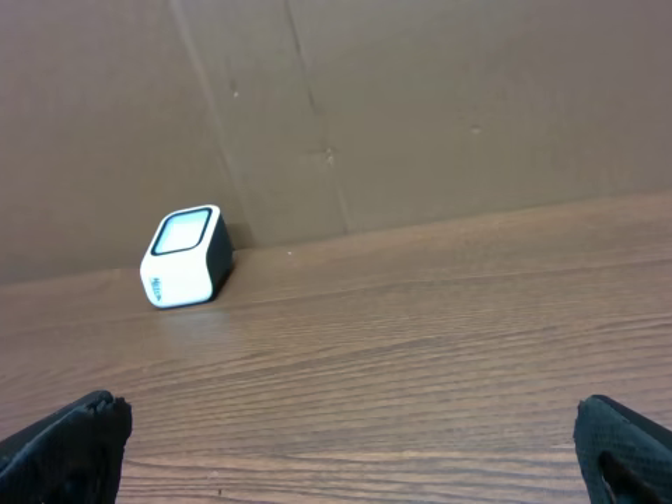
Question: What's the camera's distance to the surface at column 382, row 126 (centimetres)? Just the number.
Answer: 57.8

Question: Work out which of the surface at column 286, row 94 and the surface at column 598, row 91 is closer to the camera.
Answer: surface at column 598, row 91

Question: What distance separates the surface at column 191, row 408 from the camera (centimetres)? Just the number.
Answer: 40.2

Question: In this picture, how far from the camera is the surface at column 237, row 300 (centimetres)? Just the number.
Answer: 56.3

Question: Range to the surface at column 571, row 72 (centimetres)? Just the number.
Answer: 49.9

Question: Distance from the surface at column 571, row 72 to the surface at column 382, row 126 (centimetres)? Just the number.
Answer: 22.7

